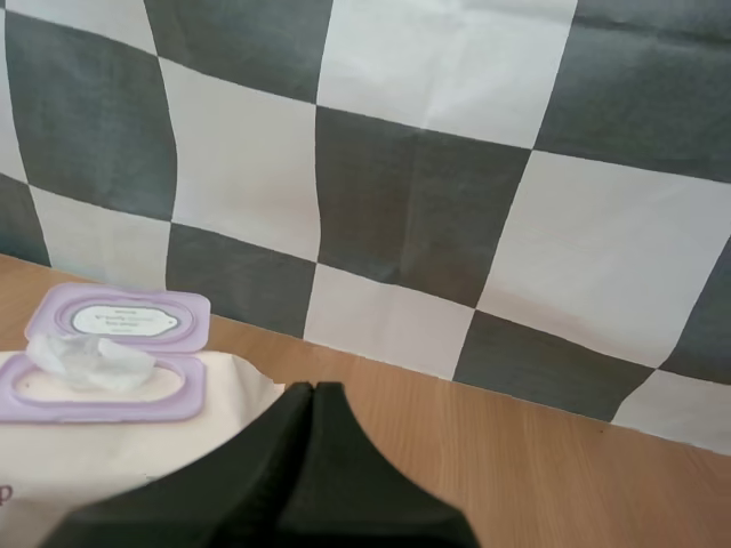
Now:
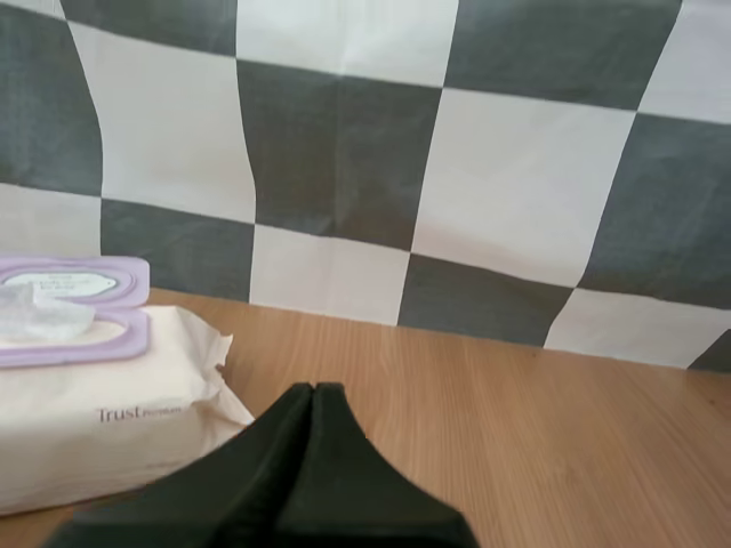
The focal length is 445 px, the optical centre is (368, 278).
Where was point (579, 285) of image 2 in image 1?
[662, 367]
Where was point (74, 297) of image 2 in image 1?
[137, 337]
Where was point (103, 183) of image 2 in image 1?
[174, 209]
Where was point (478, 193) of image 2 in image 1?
[557, 260]
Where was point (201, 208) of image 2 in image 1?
[266, 242]
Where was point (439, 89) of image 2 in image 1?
[528, 151]
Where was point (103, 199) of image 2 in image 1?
[173, 224]
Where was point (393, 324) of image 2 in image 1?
[449, 379]
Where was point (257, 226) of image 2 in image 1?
[319, 265]
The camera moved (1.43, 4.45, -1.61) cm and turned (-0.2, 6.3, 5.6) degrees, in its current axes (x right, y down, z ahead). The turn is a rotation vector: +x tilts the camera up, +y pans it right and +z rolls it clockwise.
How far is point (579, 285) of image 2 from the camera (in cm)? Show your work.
In image 1: (662, 367)
Lens distortion: small
With the camera's turn undone = (662, 367) rotated by (0.2, -6.3, -5.6) degrees = (603, 335)
Shift in y = 335 − 285 = 50 px
Pixels from centre = 335 − 278 = 57 px
Depth = (focal length × move down − pixels from centre × move ahead) ÷ shift = (445 × 4.45 − 57 × (-1.61)) ÷ 50 = (1980.25 − (-91.77)) ÷ 50 = 2072.02 ÷ 50 = 41.4 cm
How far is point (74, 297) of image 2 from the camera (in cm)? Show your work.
In image 1: (137, 337)
Lens distortion: small
With the camera's turn undone = (137, 337) rotated by (0.2, -6.3, -5.6) degrees = (79, 365)
Shift in y = 365 − 297 = 68 px
Pixels from centre = 365 − 278 = 87 px
Depth = (focal length × move down − pixels from centre × move ahead) ÷ shift = (445 × 4.45 − 87 × (-1.61)) ÷ 68 = (1980.25 − (-140.07)) ÷ 68 = 2120.32 ÷ 68 = 31.2 cm
